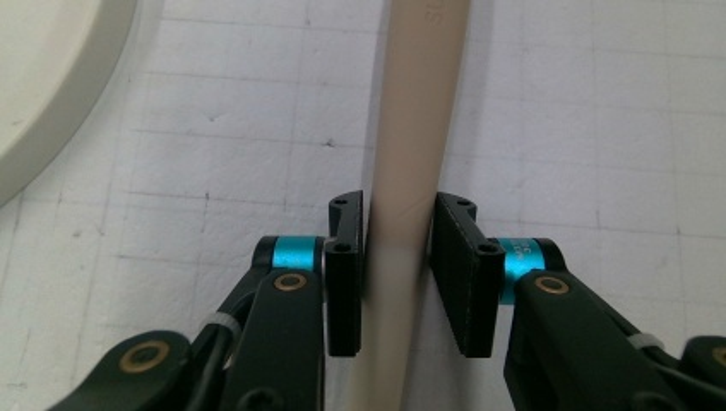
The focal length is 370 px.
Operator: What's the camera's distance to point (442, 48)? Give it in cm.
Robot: 8.6 cm
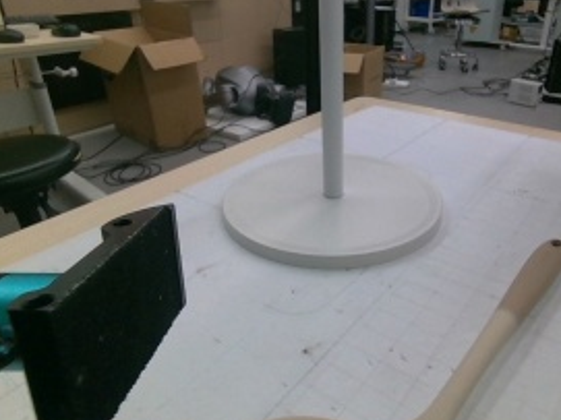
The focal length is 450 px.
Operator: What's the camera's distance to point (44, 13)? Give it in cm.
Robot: 222.4 cm
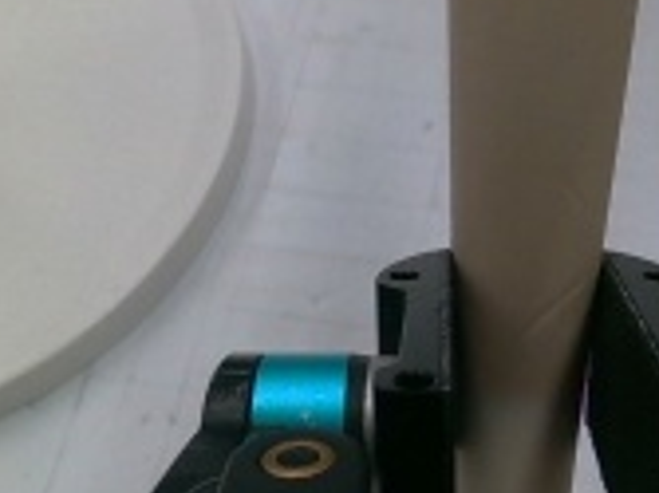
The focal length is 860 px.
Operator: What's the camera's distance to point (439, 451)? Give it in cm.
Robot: 7.4 cm
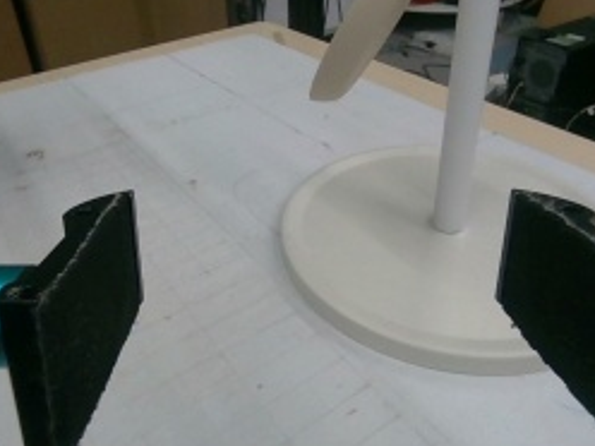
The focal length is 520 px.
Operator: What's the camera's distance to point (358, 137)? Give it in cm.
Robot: 45.4 cm
